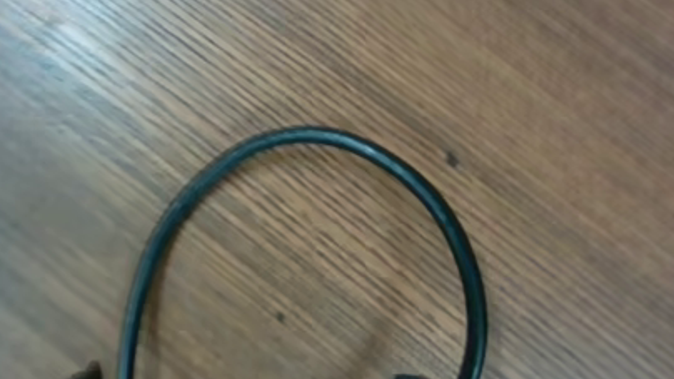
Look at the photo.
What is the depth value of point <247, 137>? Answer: 0.178 metres
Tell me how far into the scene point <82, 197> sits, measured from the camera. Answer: 0.173 metres
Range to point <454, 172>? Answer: 0.183 metres
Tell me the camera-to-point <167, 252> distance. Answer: 0.175 metres
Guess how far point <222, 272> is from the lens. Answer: 0.177 metres
